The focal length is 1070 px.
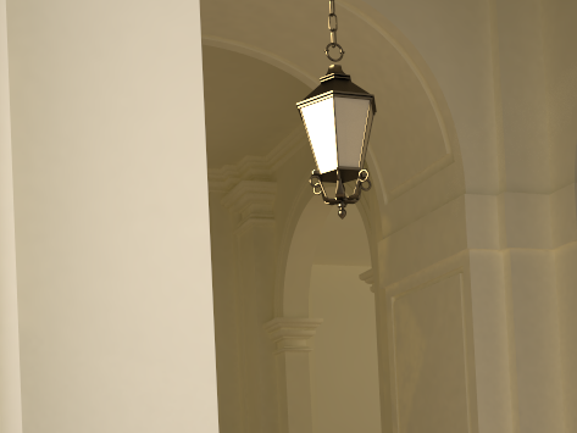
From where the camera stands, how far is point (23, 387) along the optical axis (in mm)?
2530

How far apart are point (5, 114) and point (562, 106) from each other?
23.0 ft

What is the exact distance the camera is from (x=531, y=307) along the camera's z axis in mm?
8444

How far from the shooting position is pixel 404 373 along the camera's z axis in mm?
9279

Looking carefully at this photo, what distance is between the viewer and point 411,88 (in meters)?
9.05

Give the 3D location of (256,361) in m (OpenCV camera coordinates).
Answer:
(-0.43, 1.99, 14.88)

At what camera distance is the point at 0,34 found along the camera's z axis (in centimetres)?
237

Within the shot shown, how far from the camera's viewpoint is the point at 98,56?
2.84m

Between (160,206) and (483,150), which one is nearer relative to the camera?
(160,206)

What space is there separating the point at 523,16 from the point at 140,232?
22.6 feet

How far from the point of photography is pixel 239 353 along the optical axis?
608 inches

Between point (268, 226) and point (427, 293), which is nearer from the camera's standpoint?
point (427, 293)

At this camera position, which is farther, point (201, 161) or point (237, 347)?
point (237, 347)

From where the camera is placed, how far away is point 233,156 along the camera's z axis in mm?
15499

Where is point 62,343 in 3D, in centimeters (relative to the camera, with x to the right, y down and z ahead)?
(-55, 30, 260)

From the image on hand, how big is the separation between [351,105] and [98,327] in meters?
3.91

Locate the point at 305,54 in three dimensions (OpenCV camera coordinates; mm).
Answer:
(134, -1314, 9573)

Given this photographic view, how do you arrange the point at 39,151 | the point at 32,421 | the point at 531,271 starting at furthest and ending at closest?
the point at 531,271, the point at 39,151, the point at 32,421

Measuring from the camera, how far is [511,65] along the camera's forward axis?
8937mm

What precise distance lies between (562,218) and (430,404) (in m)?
1.78

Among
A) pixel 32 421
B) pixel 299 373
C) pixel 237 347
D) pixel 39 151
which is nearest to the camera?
pixel 32 421

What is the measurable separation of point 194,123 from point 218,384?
1272 cm

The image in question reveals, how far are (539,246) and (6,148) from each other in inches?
267
